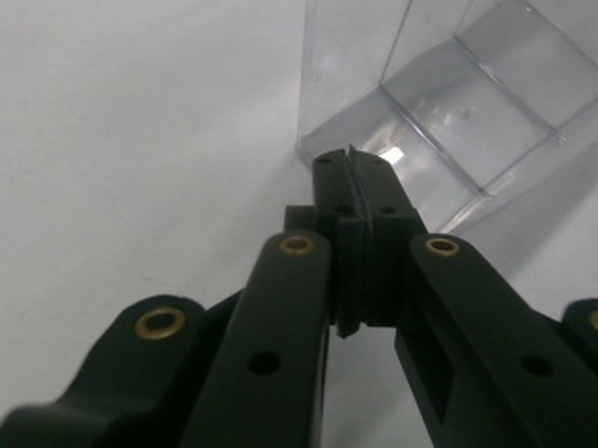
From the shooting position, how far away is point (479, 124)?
0.480 feet

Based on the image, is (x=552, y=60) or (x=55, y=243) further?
(x=552, y=60)

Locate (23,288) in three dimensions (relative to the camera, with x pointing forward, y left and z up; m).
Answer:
(0.122, 0.080, -0.019)

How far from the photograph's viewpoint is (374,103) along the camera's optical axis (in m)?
0.15

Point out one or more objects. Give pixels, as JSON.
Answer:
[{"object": "clear organizer box", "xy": [484, 103]}]

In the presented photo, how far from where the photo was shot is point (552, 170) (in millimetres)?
142

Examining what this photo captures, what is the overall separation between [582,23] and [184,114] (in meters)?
0.17

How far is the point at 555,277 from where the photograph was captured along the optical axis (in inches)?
5.09

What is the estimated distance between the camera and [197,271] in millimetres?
126

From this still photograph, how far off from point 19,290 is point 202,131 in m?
0.07

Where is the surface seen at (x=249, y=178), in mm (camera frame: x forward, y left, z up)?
(137, 16, 15)

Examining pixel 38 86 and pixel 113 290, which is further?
pixel 38 86

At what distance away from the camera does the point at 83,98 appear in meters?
0.14

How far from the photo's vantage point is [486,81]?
6.03 inches

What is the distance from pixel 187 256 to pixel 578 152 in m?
0.14

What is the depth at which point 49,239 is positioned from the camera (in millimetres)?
127
